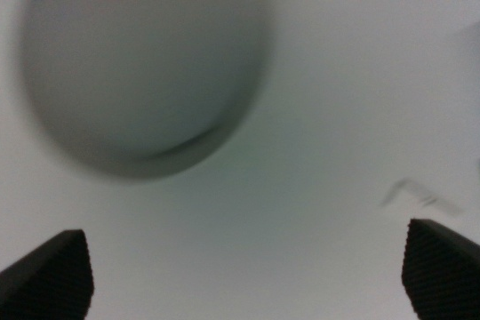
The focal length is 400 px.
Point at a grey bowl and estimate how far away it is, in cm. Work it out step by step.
Location: (141, 84)
Opposite edges: (26, 89), (257, 89)
Span in pixels = 257 - 26 = 231 px
True span ≈ 18.3 cm
Distance from the camera = focal length * true span / span in pixels = 400 * 18.3 / 231 = 31.7 cm
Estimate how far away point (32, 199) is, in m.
0.324
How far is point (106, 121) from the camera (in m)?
0.314
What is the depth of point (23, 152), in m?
0.325
